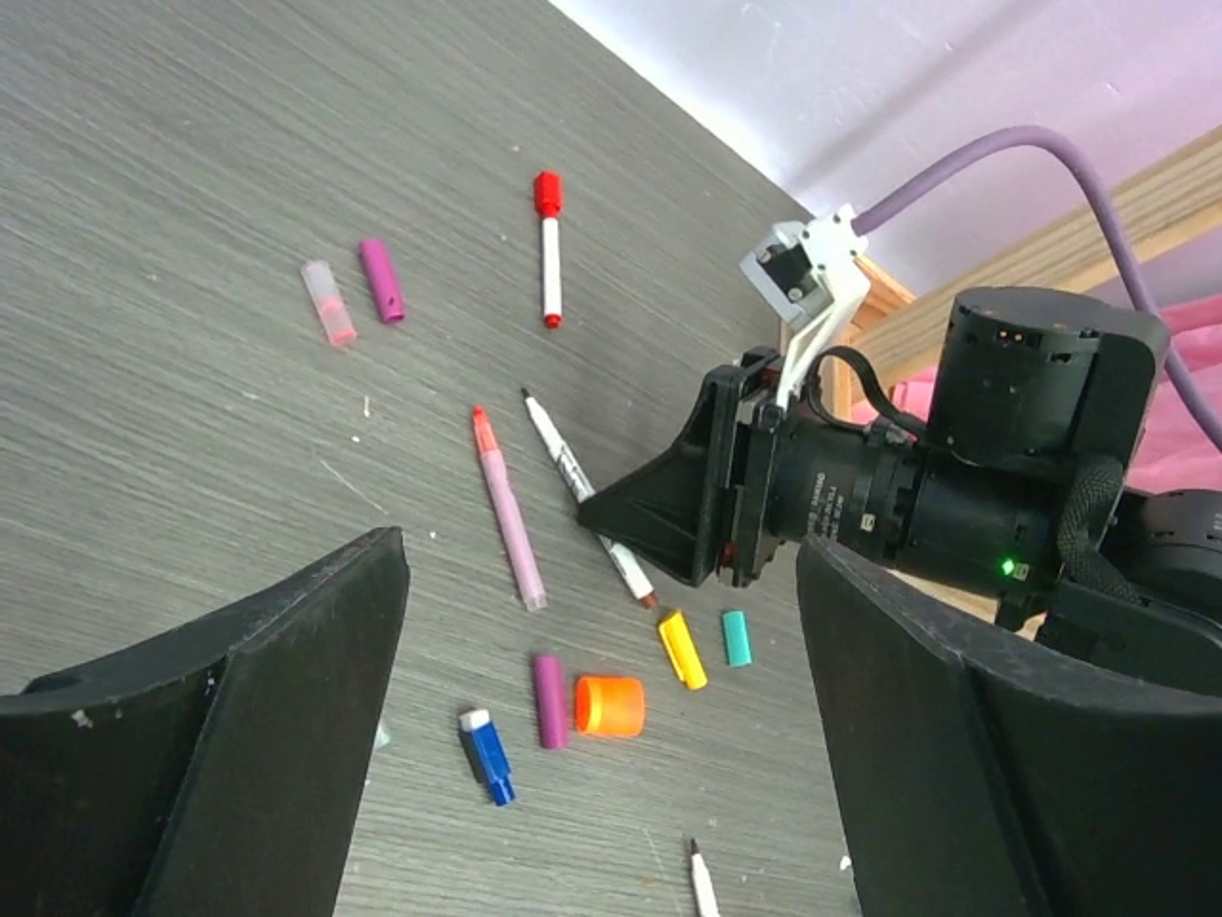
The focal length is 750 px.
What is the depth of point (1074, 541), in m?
0.253
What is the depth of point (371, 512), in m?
0.332
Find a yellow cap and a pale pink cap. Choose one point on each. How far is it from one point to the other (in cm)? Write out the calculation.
Yellow cap: at (680, 650), depth ~ 39.9 cm
Pale pink cap: at (331, 304), depth ~ 34.4 cm
Offset in the image plane ~ 24.0 cm
Depth offset = 39.9 - 34.4 = 5.5 cm
Distance = sqrt(offset in the image plane**2 + depth offset**2) = sqrt(24.0**2 + 5.5**2) = 24.6 cm
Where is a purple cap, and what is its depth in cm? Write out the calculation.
Position in the image: (384, 279)
Edges: (369, 240), (395, 322)
Span in the image = sqrt((395 - 369)**2 + (322 - 240)**2) = 86 px
True span ~ 4.4 cm
Depth = focal length * true span / span in the image = 750 * 4.4 / 86 = 38.4 cm
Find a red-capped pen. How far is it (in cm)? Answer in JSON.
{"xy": [552, 249], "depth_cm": 44.2}
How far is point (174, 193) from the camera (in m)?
0.325
